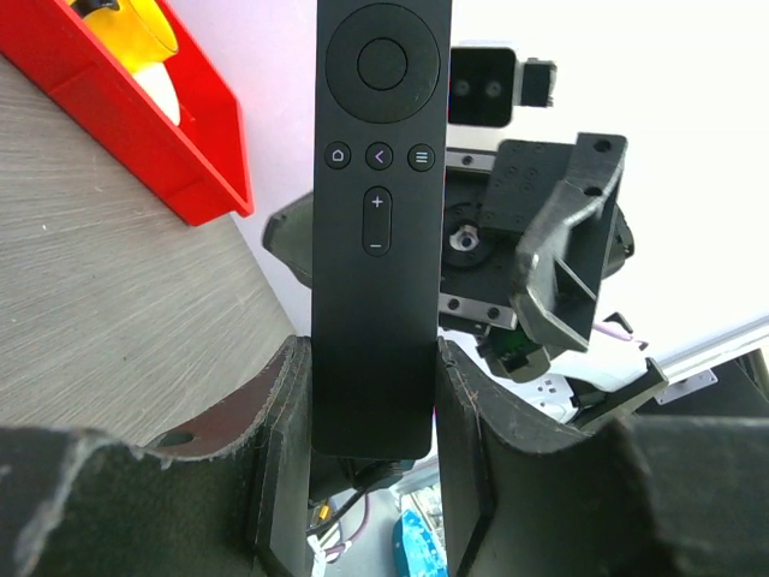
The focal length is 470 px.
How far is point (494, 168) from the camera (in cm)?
24.0
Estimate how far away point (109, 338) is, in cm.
36.4
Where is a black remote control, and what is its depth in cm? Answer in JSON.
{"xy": [382, 53], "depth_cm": 13.0}
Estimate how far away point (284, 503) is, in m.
0.089
